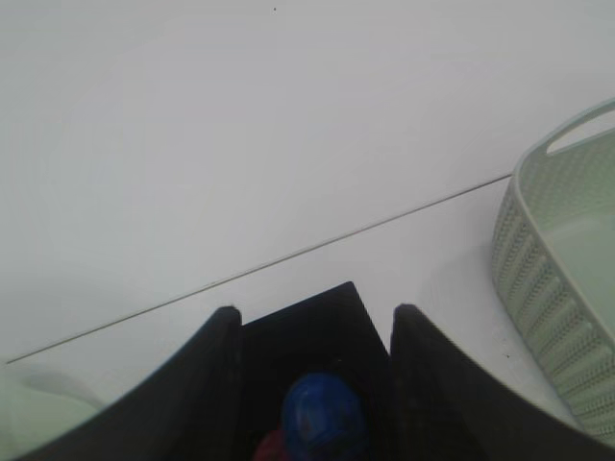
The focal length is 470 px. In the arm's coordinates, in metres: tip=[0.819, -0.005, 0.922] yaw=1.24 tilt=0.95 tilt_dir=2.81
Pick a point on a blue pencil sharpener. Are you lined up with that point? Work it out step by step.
Blue pencil sharpener: pixel (324, 418)
Spot straight below the gripper: (314, 422)
Error right in the picture ≈ 0.005 m
Error up in the picture ≈ 0.002 m
Picture right, in the arm's axes = (cos(yaw), sin(yaw)) = (cos(1.24), sin(1.24)) = (0.325, 0.946)
Picture up, in the arm's axes = (-sin(yaw), cos(yaw)) = (-0.946, 0.325)
Move = error right · picture right + error up · picture up = 0.005 · (0.325, 0.946) + 0.002 · (-0.946, 0.325) = (0.000, 0.005) m
Target = tip + move = (0.819, -0.005) + (0.000, 0.005) = (0.819, 0.000) m
Length of the move = √(0.000² + 0.005²) = 0.005 m
Lined up (within 0.02 m)? 0.005 < 0.02, so yes
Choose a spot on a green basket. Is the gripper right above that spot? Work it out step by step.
Green basket: pixel (557, 289)
Spot straight below the gripper: (314, 422)
Error right in the picture ≈ 0.110 m
Error up in the picture ≈ 0.050 m
Picture right, in the arm's axes = (cos(yaw), sin(yaw)) = (cos(1.24), sin(1.24)) = (0.325, 0.946)
Picture up, in the arm's axes = (-sin(yaw), cos(yaw)) = (-0.946, 0.325)
Move = error right · picture right + error up · picture up = 0.110 · (0.325, 0.946) + 0.050 · (-0.946, 0.325) = (-0.012, 0.120) m
Target = tip + move = (0.819, -0.005) + (-0.012, 0.120) = (0.807, 0.115) m
Length of the move = √((-0.012)² + 0.120²) = 0.121 m
Lined up (within 0.02 m)? 0.121 ≥ 0.02, so no
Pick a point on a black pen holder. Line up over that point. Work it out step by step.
Black pen holder: pixel (317, 331)
Spot straight below the gripper: (314, 422)
Error right in the picture ≈ 0.001 m
Error up in the picture ≈ 0.030 m
Picture right, in the arm's axes = (cos(yaw), sin(yaw)) = (cos(1.24), sin(1.24)) = (0.325, 0.946)
Picture up, in the arm's axes = (-sin(yaw), cos(yaw)) = (-0.946, 0.325)
Move = error right · picture right + error up · picture up = 0.001 · (0.325, 0.946) + 0.030 · (-0.946, 0.325) = (-0.028, 0.011) m
Target = tip + move = (0.819, -0.005) + (-0.028, 0.011) = (0.791, 0.006) m
Length of the move = √((-0.028)² + 0.011²) = 0.030 m
Lined up before moving (within 0.02 m)? 0.030 ≥ 0.02, so no
